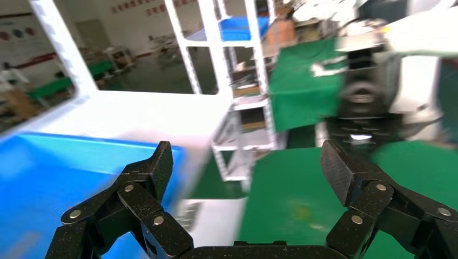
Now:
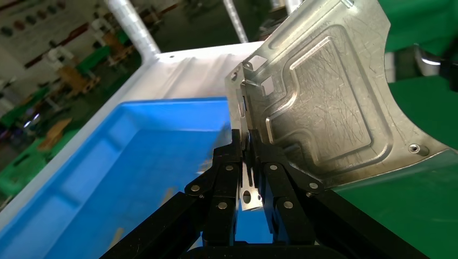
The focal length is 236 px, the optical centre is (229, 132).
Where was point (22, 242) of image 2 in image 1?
out of view
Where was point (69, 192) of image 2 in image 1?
out of view
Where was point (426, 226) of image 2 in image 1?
out of view
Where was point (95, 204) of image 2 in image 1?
out of view
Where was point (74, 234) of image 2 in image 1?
out of view
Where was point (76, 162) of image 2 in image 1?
out of view
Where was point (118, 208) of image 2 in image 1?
out of view
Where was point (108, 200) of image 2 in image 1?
out of view
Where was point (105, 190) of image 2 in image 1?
out of view
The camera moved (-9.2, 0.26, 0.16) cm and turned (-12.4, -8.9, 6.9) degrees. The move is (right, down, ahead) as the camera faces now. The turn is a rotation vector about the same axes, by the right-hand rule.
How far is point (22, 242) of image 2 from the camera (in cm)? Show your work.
Same point in image 1: out of view, so can't triangulate
Depth ≈ 33.6 cm
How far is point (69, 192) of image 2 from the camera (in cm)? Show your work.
Same point in image 1: out of view, so can't triangulate
Depth ≈ 39.4 cm
